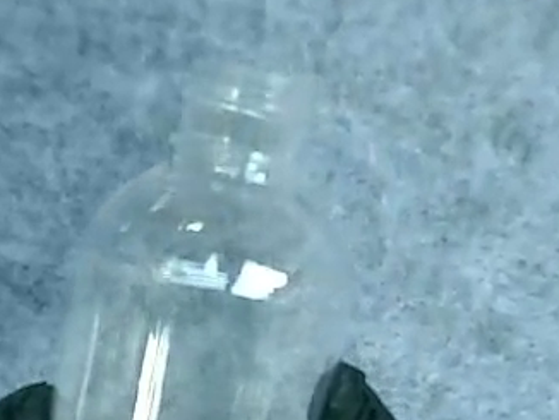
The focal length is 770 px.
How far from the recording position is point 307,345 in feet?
0.425

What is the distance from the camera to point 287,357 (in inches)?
5.08

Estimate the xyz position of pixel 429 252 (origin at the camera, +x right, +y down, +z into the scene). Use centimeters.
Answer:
(2.5, 0.7, 13.5)

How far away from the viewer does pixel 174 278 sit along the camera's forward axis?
12.3 cm

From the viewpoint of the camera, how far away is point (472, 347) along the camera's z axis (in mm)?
140

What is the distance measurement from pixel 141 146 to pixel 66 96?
14 millimetres

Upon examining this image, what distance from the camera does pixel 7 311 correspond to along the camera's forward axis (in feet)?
0.414

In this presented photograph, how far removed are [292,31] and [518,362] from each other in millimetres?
71

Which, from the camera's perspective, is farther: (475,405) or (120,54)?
(475,405)

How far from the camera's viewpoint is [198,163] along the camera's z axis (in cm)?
12.1

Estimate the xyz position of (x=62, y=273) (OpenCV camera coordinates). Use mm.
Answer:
(-36, 10, 126)

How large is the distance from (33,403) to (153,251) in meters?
0.030

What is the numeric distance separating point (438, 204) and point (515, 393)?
3.9 cm

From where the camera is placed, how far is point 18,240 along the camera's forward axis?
12.4 cm

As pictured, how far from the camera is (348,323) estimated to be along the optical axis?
0.134m

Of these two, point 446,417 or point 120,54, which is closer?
point 120,54

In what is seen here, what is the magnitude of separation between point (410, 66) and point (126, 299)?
5.9 centimetres

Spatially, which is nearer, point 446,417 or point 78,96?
point 78,96

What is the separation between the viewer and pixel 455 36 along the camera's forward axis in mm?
127

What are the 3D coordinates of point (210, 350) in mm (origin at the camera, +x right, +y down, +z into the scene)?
(-11, 23, 126)

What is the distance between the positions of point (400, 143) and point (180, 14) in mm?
41
